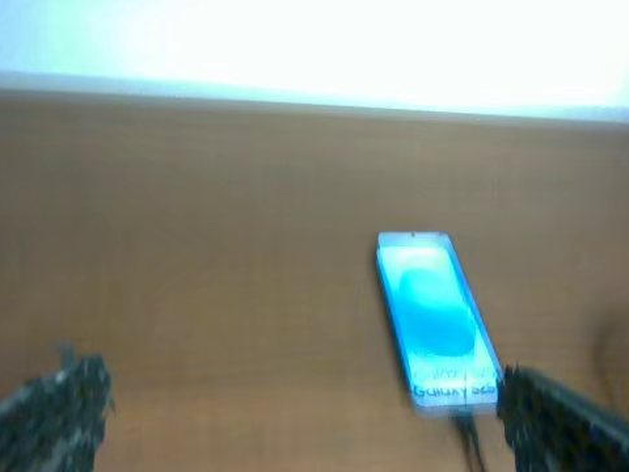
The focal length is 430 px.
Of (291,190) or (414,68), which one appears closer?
(291,190)

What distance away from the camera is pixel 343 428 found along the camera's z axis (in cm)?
29.1

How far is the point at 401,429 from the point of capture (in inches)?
11.61

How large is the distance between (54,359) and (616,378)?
1.423 ft

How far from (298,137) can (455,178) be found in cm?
19.6

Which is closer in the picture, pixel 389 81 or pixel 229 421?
pixel 229 421

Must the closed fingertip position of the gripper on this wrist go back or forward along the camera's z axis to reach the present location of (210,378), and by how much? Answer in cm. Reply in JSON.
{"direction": "forward", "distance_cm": 20.8}

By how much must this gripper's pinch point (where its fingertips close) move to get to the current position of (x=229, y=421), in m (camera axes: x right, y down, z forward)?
(-0.055, 0.091, 0.189)

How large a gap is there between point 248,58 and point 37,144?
27.5 centimetres

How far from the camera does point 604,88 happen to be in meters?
0.654

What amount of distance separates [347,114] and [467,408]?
1.313ft

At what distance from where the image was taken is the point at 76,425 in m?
0.088

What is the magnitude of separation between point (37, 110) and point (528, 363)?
1.905 feet

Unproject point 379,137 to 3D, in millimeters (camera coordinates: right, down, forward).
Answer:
(83, -127, 548)

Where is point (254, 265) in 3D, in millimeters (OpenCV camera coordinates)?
(-53, 26, 380)

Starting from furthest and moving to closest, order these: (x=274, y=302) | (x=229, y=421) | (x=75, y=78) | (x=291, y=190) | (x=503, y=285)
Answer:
(x=75, y=78)
(x=291, y=190)
(x=503, y=285)
(x=274, y=302)
(x=229, y=421)

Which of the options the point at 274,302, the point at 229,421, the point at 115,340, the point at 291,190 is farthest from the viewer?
the point at 291,190

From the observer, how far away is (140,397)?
28.7 cm

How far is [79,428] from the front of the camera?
0.090m

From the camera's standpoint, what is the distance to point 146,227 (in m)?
0.393

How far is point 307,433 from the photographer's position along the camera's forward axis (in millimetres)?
286

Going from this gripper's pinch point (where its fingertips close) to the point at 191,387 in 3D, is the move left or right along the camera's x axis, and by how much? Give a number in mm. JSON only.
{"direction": "left", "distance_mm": 85}

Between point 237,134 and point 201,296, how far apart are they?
0.239 m

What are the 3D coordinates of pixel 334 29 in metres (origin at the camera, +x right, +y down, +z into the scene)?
(0.026, -0.267, 0.548)

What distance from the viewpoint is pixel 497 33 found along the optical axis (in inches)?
22.57

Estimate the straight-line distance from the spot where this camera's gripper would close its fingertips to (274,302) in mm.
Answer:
262

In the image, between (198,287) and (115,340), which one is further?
(198,287)
